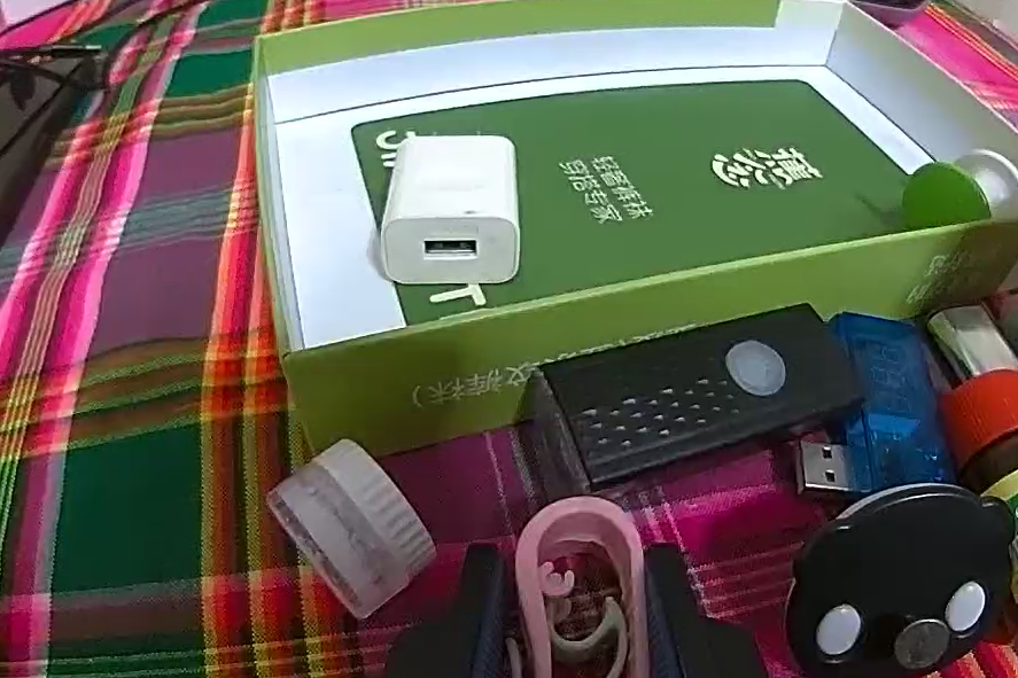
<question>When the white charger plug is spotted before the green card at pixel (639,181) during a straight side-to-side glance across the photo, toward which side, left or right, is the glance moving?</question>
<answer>right</answer>
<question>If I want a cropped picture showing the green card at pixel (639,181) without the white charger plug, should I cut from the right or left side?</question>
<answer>left</answer>
